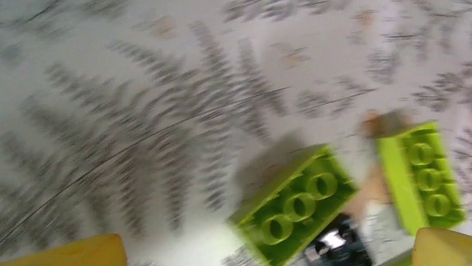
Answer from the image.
For the fingertips to be even with the green lego, the arm must advance 2 in.
Aiming the tool tip at the black cube without moving forward requires 2 in right and 2 in down.
The approach-axis offset between the TCP and the black cube is 2 in.
